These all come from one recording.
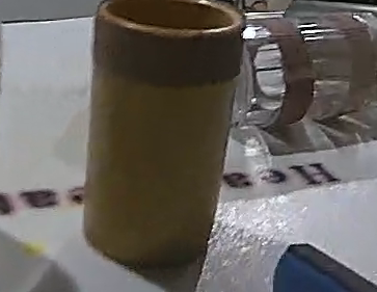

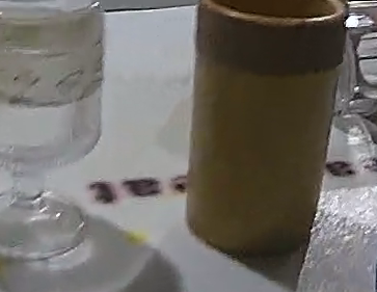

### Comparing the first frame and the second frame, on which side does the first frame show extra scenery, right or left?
Right

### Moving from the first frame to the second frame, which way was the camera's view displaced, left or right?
Left

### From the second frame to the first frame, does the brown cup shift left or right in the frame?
Left

